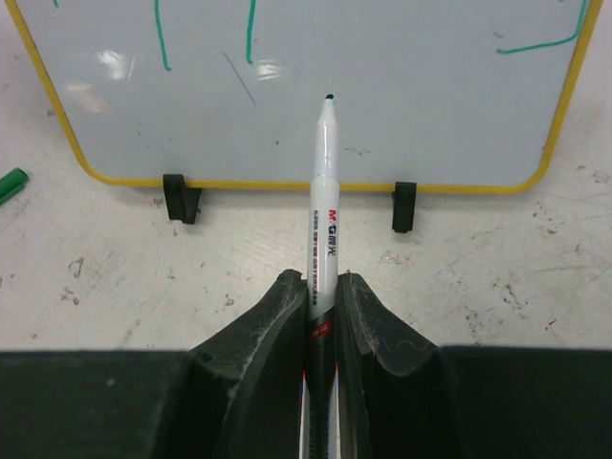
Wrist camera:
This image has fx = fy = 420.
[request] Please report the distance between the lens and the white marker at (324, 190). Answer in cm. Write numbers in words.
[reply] fourteen centimetres
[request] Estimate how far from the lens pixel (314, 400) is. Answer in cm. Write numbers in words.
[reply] twelve centimetres
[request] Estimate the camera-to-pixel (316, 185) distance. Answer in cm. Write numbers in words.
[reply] fourteen centimetres
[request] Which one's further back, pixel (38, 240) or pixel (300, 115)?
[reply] pixel (38, 240)
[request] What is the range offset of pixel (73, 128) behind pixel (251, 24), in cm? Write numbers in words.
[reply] six centimetres
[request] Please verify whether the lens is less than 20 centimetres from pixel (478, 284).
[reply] no
